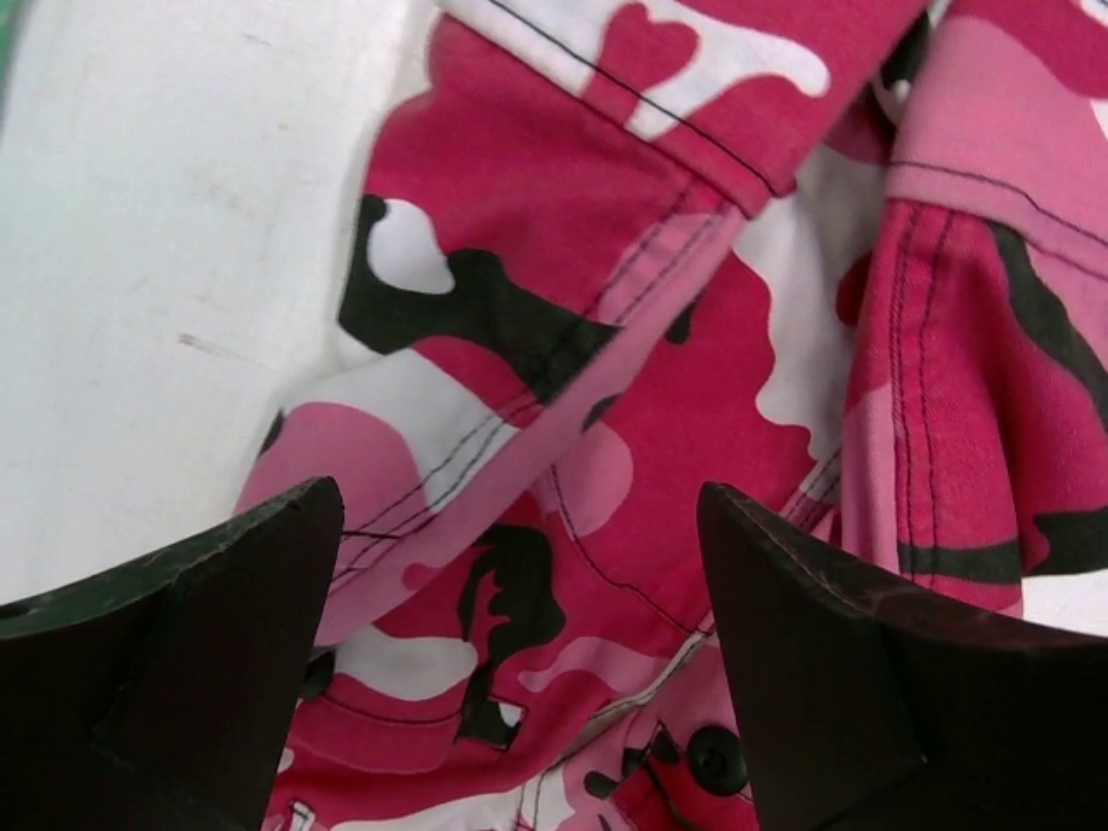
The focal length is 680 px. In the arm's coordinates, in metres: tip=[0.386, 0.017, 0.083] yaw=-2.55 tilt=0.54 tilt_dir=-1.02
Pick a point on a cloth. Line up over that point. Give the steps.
Cloth: pixel (686, 243)
Going straight down, the gripper lands at: (517, 473)
Offset right in the image ≈ 0.035 m
Offset up in the image ≈ 0.055 m
Image right, in the arm's axes = (cos(yaw), sin(yaw)) = (cos(-2.55), sin(-2.55)) = (-0.830, -0.558)
Image up, in the arm's axes = (-sin(yaw), cos(yaw)) = (0.558, -0.830)
Move = offset right * image right + offset up * image up = 0.035 * (-0.830, -0.558) + 0.055 * (0.558, -0.830) = (0.002, -0.065) m
Goal = tip + move = (0.386, 0.017) + (0.002, -0.065) = (0.388, -0.048) m
Distance to move = sqrt(0.002^2 + (-0.065)^2) = 0.065 m
Lined up before the move (within 0.02 m)? 0.065 >= 0.02, so no
